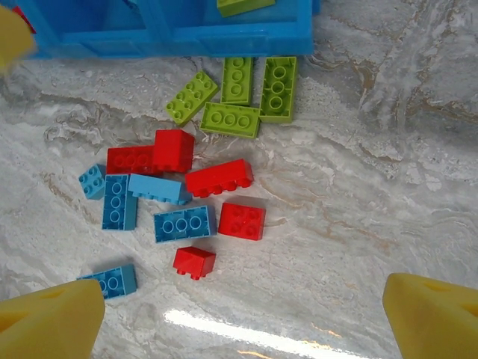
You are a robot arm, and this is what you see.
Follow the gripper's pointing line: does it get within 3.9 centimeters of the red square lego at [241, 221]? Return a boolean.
False
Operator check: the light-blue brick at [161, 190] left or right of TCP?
Left.
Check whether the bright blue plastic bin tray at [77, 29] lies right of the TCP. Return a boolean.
False
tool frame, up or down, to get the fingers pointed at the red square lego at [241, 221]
Down.
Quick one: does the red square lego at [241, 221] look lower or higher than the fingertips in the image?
Higher.
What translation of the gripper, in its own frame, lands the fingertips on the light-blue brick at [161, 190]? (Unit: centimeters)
8.2 centimeters to the left, 6.9 centimeters down, 20.3 centimeters forward.
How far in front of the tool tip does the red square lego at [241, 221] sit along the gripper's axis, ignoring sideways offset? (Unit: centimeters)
17.6 centimeters.
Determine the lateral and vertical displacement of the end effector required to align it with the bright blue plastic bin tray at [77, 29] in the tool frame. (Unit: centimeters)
20.4 centimeters to the left, 8.8 centimeters up.
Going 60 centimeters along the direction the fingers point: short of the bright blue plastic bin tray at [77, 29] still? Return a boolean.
False
